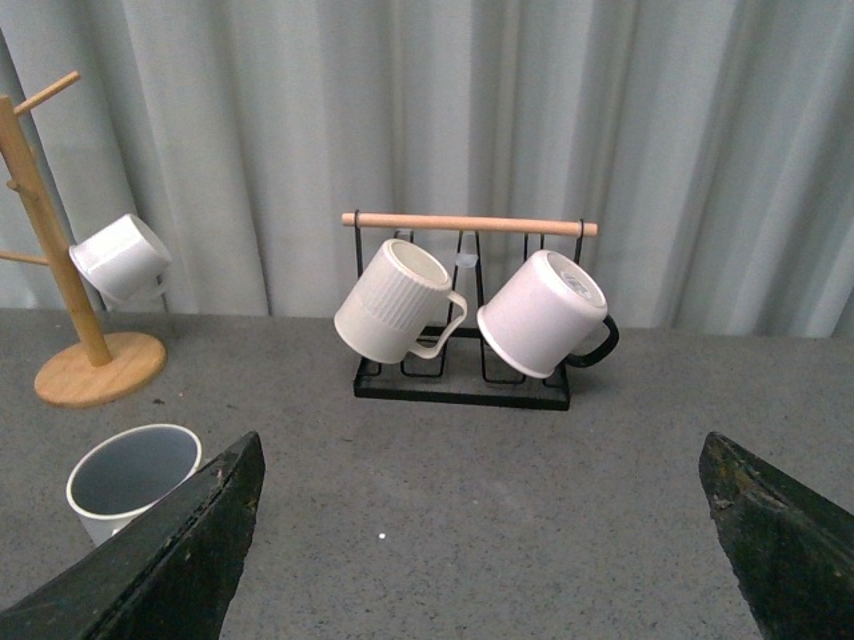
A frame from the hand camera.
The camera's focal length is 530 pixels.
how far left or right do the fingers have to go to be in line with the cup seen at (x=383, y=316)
Left by 0.05 metres.

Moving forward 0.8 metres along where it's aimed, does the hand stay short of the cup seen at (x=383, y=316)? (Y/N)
N.

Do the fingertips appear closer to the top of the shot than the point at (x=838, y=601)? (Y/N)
Y.

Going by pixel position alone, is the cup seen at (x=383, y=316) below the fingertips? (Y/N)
N.

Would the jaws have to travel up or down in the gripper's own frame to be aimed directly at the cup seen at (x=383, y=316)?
Down.

